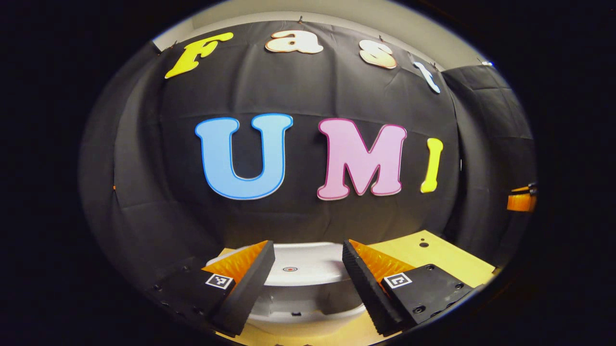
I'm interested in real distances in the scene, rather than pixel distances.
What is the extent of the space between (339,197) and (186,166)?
58.8cm

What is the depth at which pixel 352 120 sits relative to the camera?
478 mm

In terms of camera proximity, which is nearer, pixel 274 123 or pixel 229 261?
pixel 229 261

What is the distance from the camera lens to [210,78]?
35.6cm

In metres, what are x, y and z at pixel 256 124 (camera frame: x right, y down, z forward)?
(-0.163, -0.190, 0.437)

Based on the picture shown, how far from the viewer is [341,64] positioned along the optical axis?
0.417 meters

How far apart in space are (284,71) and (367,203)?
2.129ft

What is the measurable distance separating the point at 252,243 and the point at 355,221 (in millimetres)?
449

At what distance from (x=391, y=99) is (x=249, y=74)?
54.5 cm

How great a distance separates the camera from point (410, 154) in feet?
1.766

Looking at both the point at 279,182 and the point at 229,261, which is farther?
the point at 279,182

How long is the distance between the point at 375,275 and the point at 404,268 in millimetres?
23

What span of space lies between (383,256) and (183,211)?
713 mm

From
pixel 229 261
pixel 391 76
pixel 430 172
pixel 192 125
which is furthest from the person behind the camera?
pixel 430 172

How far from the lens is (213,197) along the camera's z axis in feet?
1.583

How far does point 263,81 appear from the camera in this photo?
0.406 m

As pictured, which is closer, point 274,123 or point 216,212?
point 274,123

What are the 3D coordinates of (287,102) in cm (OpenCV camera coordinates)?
(-6.8, -27.5, 43.9)

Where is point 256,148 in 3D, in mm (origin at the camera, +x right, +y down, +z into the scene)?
(-164, -105, 460)

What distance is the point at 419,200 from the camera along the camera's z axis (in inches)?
24.15

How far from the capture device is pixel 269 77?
15.93 inches

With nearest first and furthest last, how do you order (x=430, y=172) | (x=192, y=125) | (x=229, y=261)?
(x=229, y=261), (x=192, y=125), (x=430, y=172)

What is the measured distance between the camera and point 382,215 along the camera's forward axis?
0.607 metres
